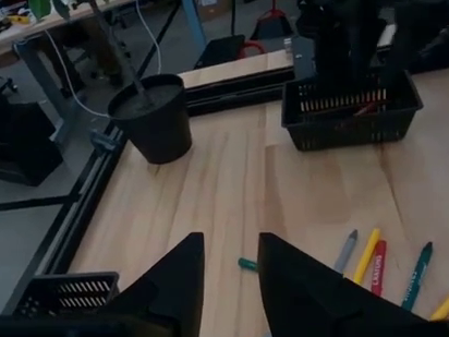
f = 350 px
As viewed by the camera, the gripper fingers sit, relative to the red crayon near (380, 248), on the left.
To line up with the gripper, the green pen near (422, 265) should be shifted sideways, as seen in the image, to the left.
